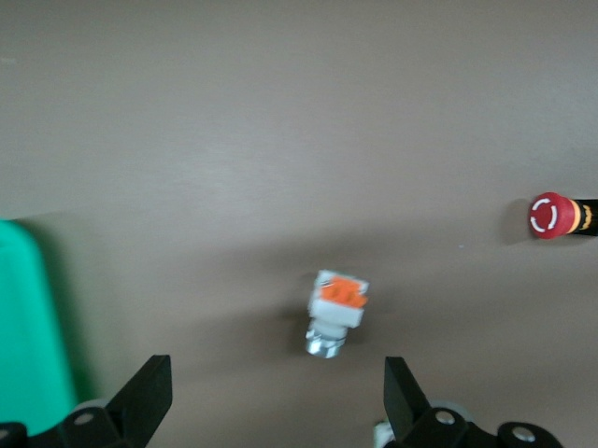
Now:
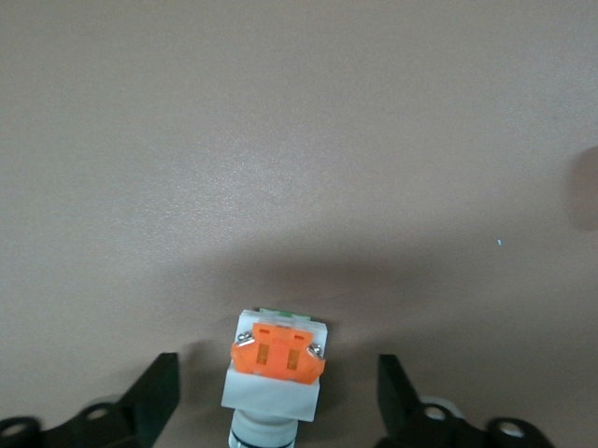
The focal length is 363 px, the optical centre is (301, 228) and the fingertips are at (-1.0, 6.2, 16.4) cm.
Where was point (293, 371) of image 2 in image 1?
[350, 301]
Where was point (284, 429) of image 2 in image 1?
[341, 331]
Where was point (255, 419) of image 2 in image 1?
[329, 324]
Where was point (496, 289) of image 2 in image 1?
[455, 271]
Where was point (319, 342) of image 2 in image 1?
[363, 288]
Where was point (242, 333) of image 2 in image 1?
[324, 281]
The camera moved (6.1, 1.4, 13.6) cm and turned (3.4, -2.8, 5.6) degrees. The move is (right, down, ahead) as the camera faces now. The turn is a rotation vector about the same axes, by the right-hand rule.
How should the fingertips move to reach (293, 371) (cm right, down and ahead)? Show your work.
In image 1: (350, 301)
Lens distortion: small
Corrected for the turn = (350, 301) rotated by (-3.4, 2.8, -5.6) degrees = (377, 318)
Disparity in x = 377 - 293 = 84 px
Pixels from centre = 377 - 301 = 76 px
Depth = (focal length * move right - pixels from centre * move ahead) / disparity = (363 * 6.1 - 76 * 13.6) / 84 = (2214.3 - 1033.6) / 84 = 1180.7 / 84 = 14.1 cm
Right of the camera = (x - centre x) * depth / focal length = (293 - 301) * 14.1 / 363 = -0.3 cm
Down from the camera = (y - centre y) * depth / focal length = (371 - 228) * 14.1 / 363 = 5.6 cm
From the fingertips = (right, down, depth) - fingertips = (-0.3, 5.6, 14.1) - (-1.0, 6.2, 16.4) = (0.7, -0.6, -2.3) cm
If I closed now, would that point be between the fingertips? yes
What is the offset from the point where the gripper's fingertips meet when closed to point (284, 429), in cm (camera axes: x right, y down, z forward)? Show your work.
In image 1: (341, 331)
Lens distortion: small
Corrected for the turn = (341, 331) rotated by (-3.4, 2.8, -5.6) degrees = (371, 350)
Disparity in x = 371 - 284 = 87 px
Pixels from centre = 371 - 301 = 70 px
Depth = (focal length * move right - pixels from centre * move ahead) / disparity = (363 * 6.1 - 70 * 13.6) / 87 = (2214.3 - 952) / 87 = 1262.3 / 87 = 14.5 cm
Right of the camera = (x - centre x) * depth / focal length = (284 - 301) * 14.5 / 363 = -0.7 cm
Down from the camera = (y - centre y) * depth / focal length = (429 - 228) * 14.5 / 363 = 8.0 cm
From the fingertips = (right, down, depth) - fingertips = (-0.7, 8.0, 14.5) - (-1.0, 6.2, 16.4) = (0.3, 1.8, -1.9) cm
If I closed now, would that point be between the fingertips? maybe
